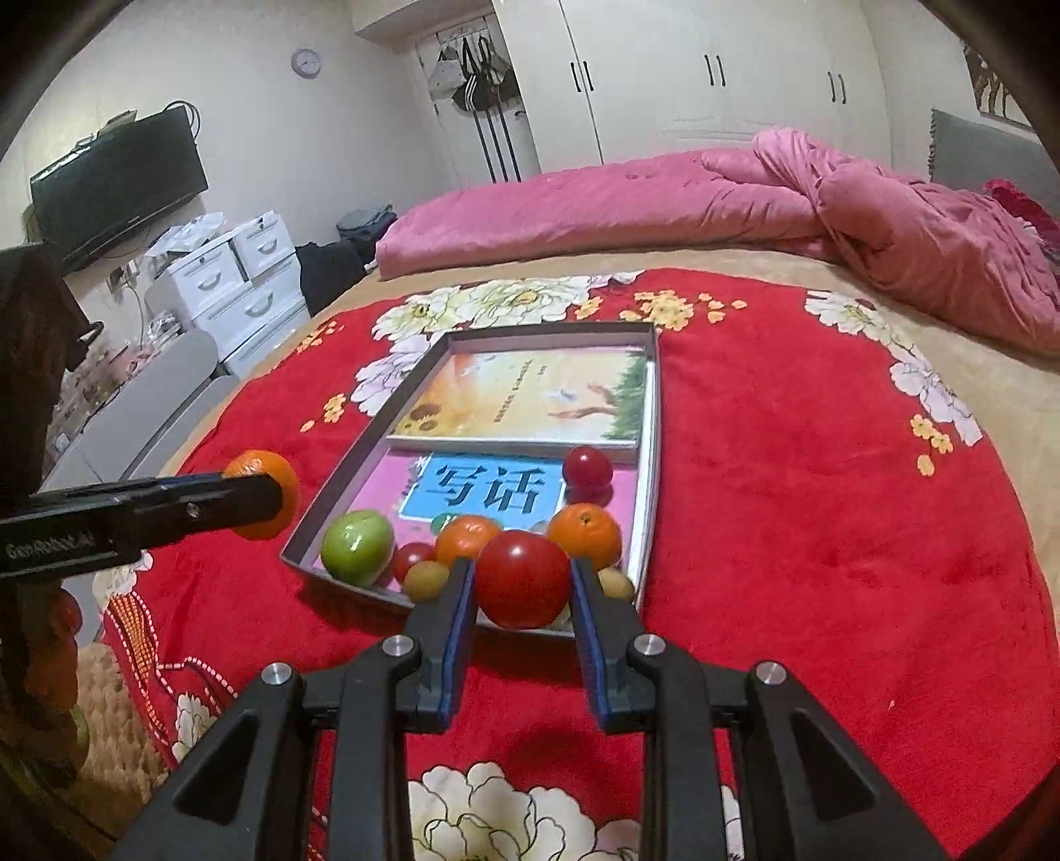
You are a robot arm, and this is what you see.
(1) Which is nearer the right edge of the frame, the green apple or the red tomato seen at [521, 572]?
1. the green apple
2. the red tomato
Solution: 2
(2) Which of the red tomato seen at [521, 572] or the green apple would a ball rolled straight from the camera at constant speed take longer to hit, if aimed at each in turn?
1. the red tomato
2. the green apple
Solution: 2
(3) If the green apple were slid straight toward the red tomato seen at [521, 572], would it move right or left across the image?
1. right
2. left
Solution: 1
